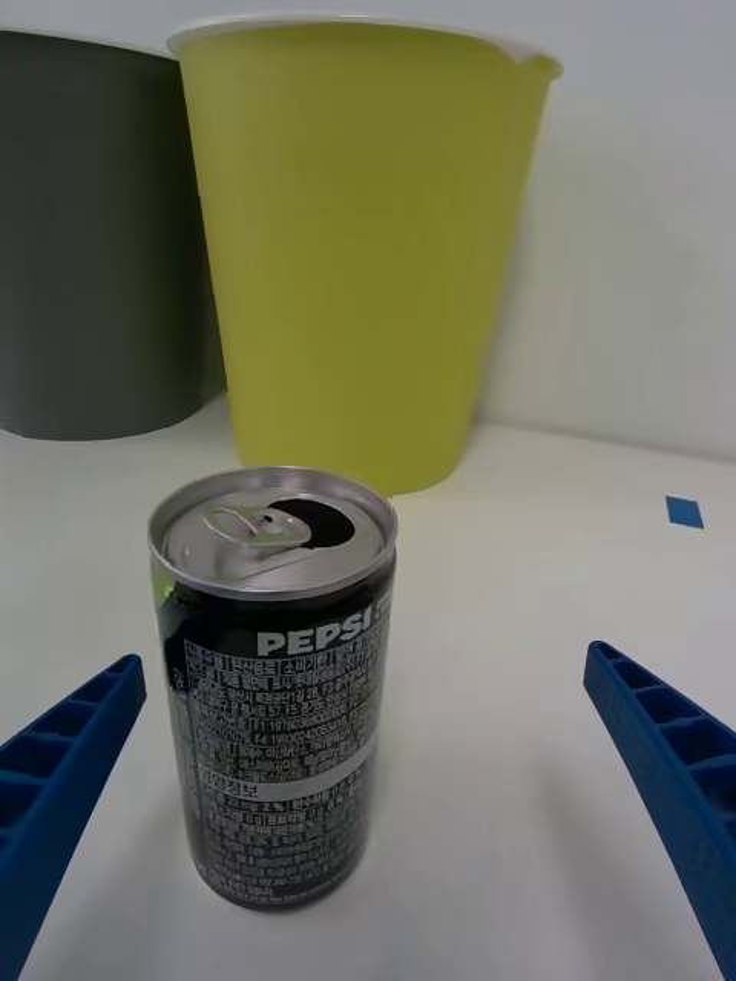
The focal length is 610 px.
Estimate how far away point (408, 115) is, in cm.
25.8
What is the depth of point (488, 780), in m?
0.190
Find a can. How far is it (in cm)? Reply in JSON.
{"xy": [284, 675], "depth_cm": 11.3}
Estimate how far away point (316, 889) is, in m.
0.151
